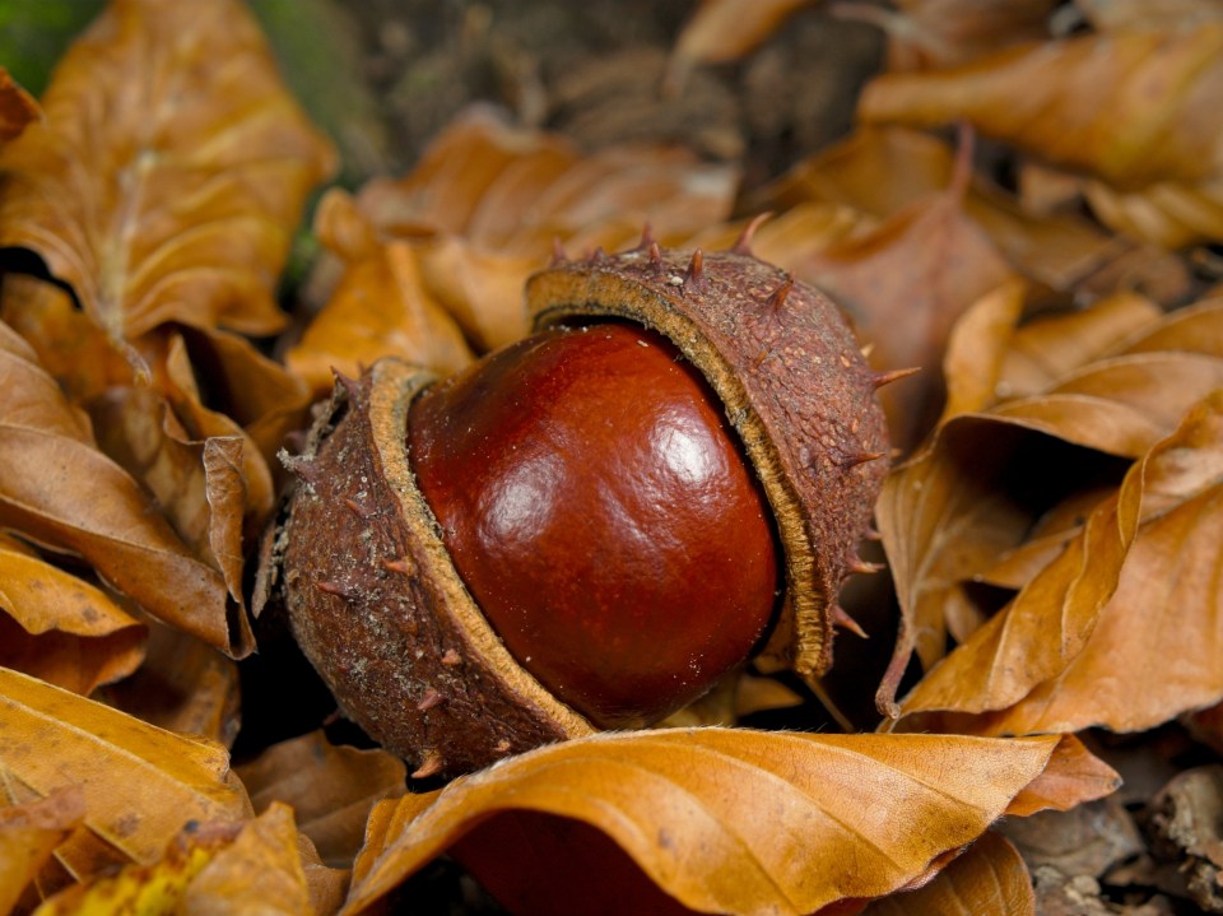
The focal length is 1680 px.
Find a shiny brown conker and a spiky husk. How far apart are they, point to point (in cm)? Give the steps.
Shiny brown conker: pixel (599, 519), depth ≈ 14.3 cm
Spiky husk: pixel (761, 398), depth ≈ 14.5 cm
Gap across the image ≈ 1.7 cm
Depth gap = 14.5 - 14.3 = 0.2 cm
Straight-line distance = sqrt(gap across the image^2 + depth gap^2) = sqrt(1.7^2 + 0.2^2) = 1.7 cm
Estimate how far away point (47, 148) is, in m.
0.184
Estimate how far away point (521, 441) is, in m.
0.146
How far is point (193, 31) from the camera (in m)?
0.208
